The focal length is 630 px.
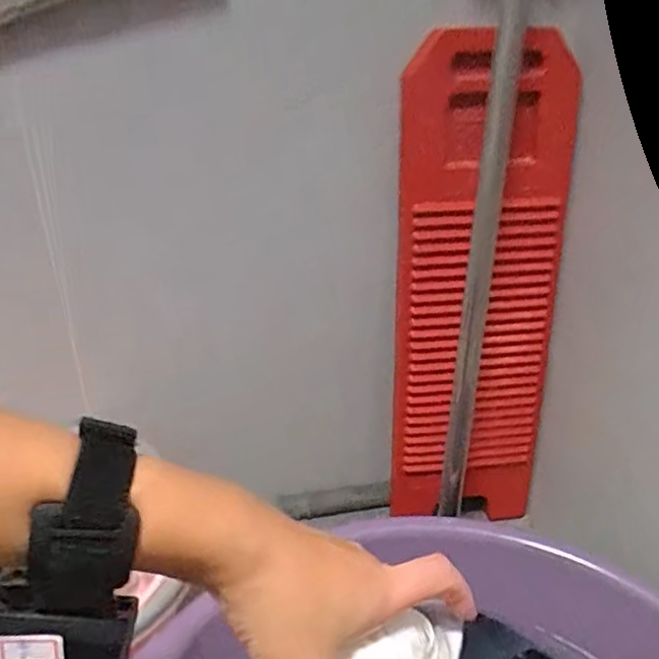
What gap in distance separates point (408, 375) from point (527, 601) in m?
0.277

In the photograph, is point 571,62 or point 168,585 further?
point 571,62

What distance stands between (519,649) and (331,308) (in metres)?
0.432

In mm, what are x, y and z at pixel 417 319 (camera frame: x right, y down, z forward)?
(103, -11, 734)

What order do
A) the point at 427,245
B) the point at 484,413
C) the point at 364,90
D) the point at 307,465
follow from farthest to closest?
1. the point at 307,465
2. the point at 484,413
3. the point at 427,245
4. the point at 364,90

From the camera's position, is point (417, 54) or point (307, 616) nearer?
point (307, 616)

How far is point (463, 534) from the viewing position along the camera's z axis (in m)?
0.660

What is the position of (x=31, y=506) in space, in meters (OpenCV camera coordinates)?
(-0.101, 0.060, 0.212)

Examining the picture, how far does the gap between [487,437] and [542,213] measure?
0.988 ft

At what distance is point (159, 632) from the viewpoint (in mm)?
543

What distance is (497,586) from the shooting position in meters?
0.650

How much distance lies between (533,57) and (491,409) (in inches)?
16.42

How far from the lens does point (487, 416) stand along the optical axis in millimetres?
812

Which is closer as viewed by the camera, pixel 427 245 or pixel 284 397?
pixel 427 245

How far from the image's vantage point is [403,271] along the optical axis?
708 millimetres

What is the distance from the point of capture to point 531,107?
2.134 ft

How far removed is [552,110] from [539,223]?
0.399 feet

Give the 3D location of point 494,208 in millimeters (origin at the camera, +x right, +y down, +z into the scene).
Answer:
(155, -114, 589)

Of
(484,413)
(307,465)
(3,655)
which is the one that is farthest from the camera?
(307,465)

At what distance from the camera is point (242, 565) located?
0.239 meters

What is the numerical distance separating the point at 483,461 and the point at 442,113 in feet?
1.490

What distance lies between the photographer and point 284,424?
2.977 feet

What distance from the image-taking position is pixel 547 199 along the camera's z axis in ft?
2.307
